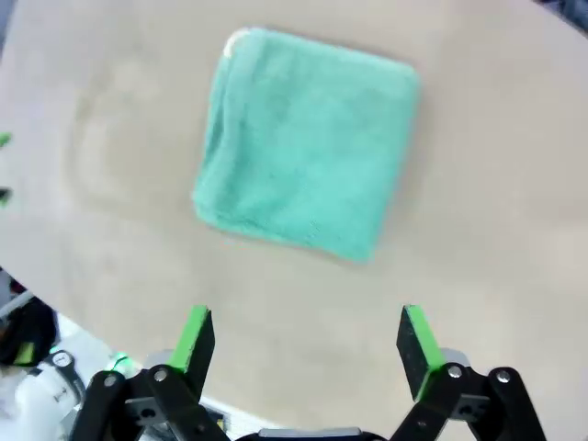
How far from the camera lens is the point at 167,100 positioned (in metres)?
0.307

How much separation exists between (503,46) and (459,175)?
0.133 metres

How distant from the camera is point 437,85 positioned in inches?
10.07

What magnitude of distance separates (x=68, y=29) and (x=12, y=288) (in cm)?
211.3

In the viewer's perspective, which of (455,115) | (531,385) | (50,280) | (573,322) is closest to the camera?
(455,115)

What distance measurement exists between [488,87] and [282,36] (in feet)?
0.622

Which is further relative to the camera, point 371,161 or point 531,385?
point 531,385

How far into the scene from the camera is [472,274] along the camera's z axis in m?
0.299

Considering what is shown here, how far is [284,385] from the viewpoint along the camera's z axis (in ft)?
1.266

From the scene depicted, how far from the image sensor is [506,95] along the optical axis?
0.799 ft

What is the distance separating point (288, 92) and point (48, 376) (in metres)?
0.646

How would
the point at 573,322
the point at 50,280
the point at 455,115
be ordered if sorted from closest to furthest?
the point at 455,115 → the point at 573,322 → the point at 50,280

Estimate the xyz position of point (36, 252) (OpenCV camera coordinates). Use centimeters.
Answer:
(-41.6, 3.9, 42.0)

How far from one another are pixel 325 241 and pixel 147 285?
0.760 feet

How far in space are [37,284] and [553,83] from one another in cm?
75.8

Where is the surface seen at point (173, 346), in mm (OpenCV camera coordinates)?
(-162, 157, 403)

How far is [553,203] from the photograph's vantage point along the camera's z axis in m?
0.260

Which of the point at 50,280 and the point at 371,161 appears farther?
the point at 50,280

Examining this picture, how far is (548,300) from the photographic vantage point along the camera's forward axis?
0.288m

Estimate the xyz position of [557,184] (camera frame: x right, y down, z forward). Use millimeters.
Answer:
(258, -43, 254)

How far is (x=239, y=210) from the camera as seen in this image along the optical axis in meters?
0.310

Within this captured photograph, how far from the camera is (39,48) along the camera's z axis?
0.318 meters

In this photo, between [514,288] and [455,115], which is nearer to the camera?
[455,115]
